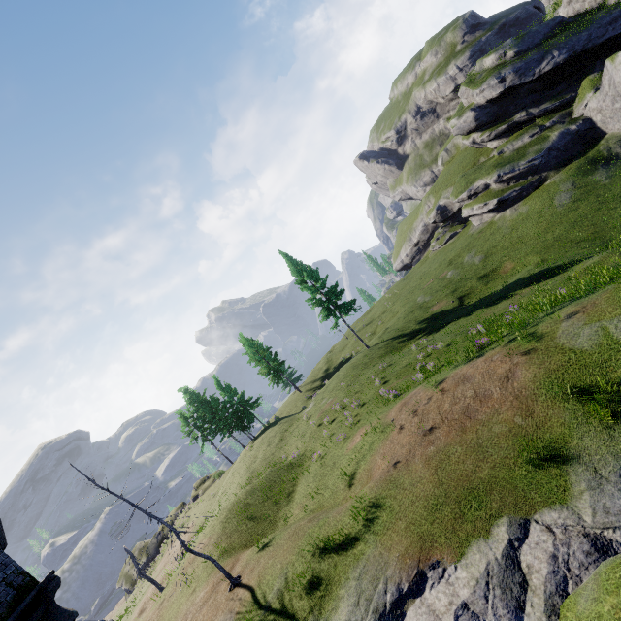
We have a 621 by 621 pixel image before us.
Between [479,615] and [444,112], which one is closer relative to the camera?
[479,615]

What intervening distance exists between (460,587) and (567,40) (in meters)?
48.6

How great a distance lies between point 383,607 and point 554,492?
5386 millimetres

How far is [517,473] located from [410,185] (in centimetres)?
7073

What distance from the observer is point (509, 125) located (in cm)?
3897

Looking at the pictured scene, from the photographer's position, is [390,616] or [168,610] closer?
[390,616]

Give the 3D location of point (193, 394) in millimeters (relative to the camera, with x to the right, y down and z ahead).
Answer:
(-17345, 12451, 46062)

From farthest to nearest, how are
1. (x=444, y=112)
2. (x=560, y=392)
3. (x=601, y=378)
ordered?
(x=444, y=112) → (x=560, y=392) → (x=601, y=378)

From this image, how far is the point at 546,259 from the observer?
27.1 metres

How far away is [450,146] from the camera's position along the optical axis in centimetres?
5528

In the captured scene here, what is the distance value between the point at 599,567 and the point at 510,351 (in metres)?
7.42

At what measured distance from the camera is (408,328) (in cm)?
3394

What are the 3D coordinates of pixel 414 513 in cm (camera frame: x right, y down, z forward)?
(333, 649, 991)

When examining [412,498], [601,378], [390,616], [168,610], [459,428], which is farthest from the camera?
[168,610]

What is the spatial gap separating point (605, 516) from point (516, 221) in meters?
35.7

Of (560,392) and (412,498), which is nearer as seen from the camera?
(560,392)

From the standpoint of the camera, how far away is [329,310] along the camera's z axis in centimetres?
3575

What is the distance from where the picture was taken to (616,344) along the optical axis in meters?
9.20

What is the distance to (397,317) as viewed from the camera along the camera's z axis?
39.9 metres

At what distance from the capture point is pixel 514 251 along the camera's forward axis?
105 feet

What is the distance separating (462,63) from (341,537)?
235 feet

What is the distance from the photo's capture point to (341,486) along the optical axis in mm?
15641

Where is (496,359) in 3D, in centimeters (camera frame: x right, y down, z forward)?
(745, 196, 1245)
